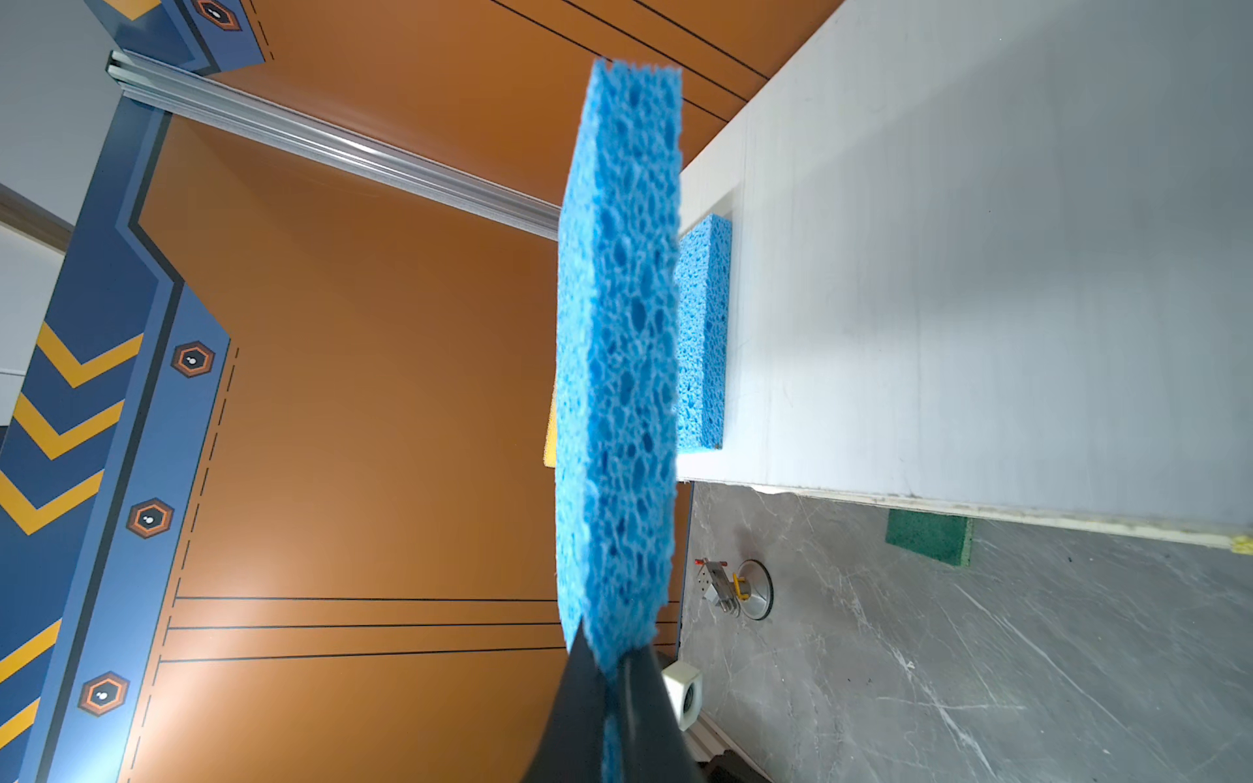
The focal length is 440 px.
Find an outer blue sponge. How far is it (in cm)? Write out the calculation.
Pixel: (702, 273)
Opposite edges: (697, 450), (704, 219)
Size in the image = sqrt((704 - 697)^2 + (450 - 219)^2) = 231 px
Actual size ≈ 11.6 cm
Depth = focal length * actual size / size in the image = 440 * 11.6 / 231 = 22.1 cm
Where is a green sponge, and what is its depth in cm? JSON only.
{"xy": [928, 534], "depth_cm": 42.5}
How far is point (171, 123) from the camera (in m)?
0.611
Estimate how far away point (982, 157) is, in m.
0.130
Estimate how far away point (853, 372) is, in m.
0.155
